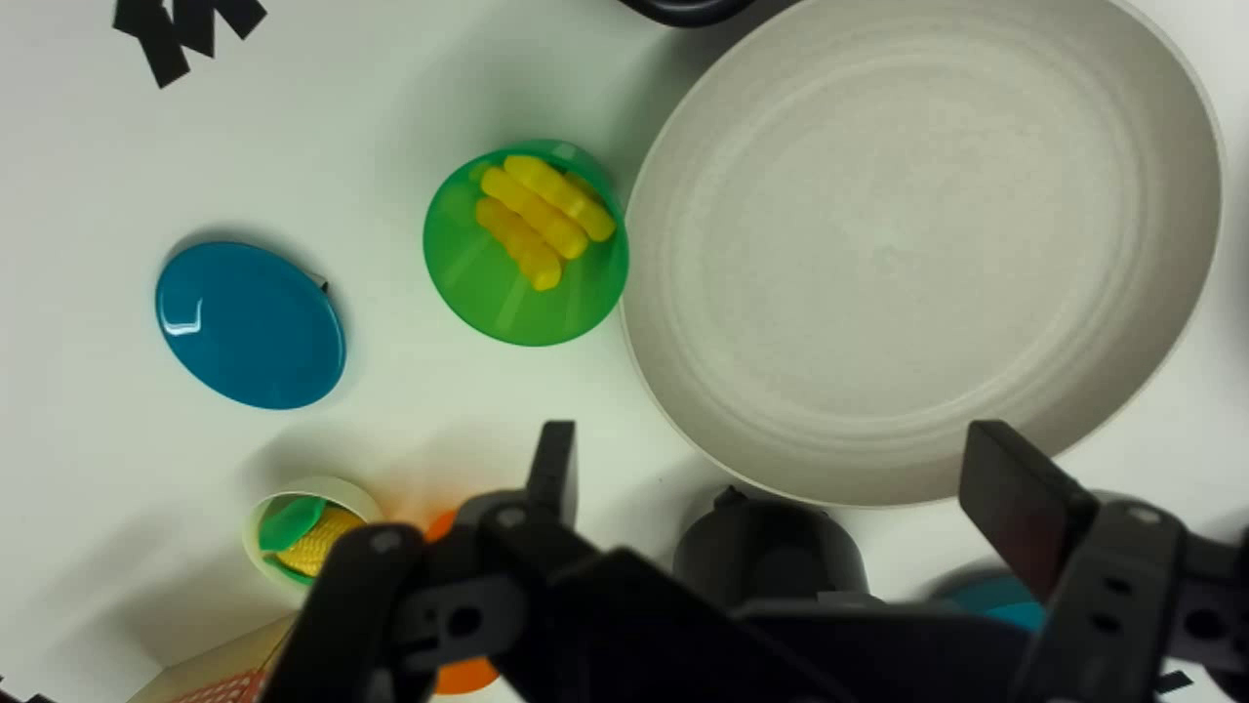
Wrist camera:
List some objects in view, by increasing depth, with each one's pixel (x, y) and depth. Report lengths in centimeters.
- orange plastic object: [536, 261], 29.2 cm
- orange plastic object: [534, 173], 29.2 cm
- green bowl: [473, 273], 29.3 cm
- orange plastic object: [562, 233], 29.6 cm
- beige plate: [872, 230], 33.2 cm
- black kettle: [746, 551], 36.7 cm
- blue oval lid: [250, 324], 37.5 cm

